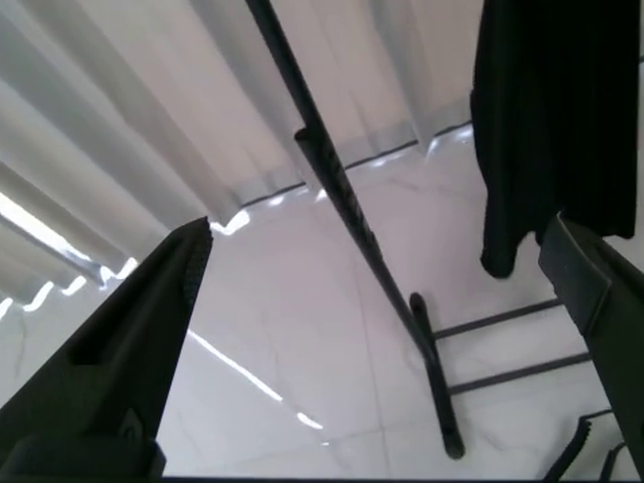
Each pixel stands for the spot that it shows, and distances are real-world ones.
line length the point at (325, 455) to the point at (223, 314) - 57 centimeters
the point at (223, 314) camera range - 142 centimeters
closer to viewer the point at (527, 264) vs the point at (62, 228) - the point at (527, 264)
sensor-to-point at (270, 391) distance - 120 centimeters
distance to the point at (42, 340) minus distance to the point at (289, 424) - 53 centimeters
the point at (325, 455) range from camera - 104 centimeters
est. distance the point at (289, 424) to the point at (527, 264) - 75 centimeters
